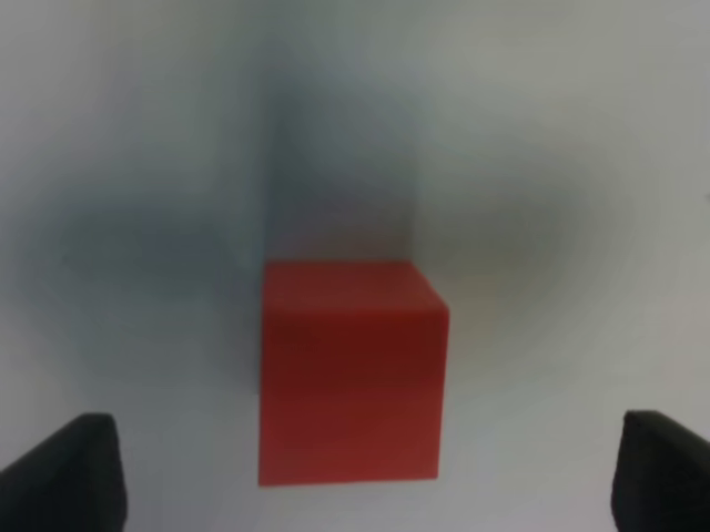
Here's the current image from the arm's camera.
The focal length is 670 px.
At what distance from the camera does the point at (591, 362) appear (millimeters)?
193 millimeters

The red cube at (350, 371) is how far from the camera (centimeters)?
14.0 centimeters

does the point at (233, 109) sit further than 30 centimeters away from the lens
no

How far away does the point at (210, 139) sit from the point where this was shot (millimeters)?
164 millimeters

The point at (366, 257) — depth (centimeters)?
17.7 centimeters

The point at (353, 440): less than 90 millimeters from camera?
no

